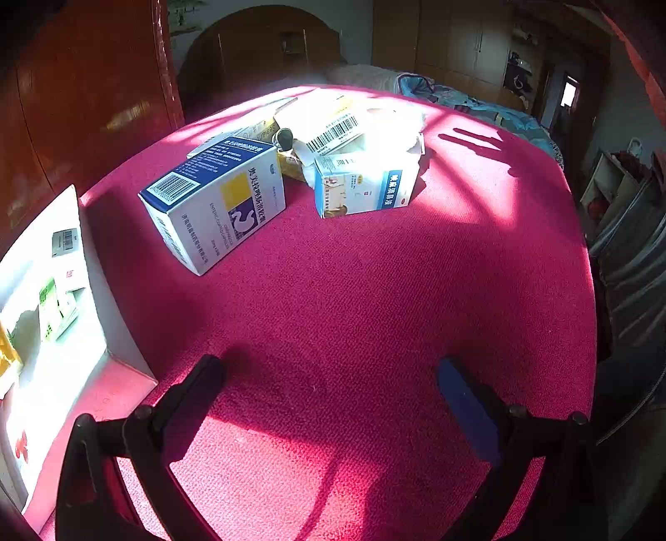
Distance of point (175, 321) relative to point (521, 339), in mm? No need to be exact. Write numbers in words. One hundred ninety-eight millimetres
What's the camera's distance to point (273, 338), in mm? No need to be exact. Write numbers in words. One hundred twenty millimetres
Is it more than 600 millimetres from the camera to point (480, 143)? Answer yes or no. No
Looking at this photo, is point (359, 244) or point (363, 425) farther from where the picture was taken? Point (359, 244)
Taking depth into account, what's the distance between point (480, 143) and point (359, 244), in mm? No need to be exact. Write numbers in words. Two hundred ninety-two millimetres
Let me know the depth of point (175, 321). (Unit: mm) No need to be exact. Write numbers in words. One hundred twenty-four millimetres
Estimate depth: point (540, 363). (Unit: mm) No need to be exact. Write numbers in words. One hundred six millimetres
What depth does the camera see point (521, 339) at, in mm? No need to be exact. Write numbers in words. One hundred sixteen millimetres
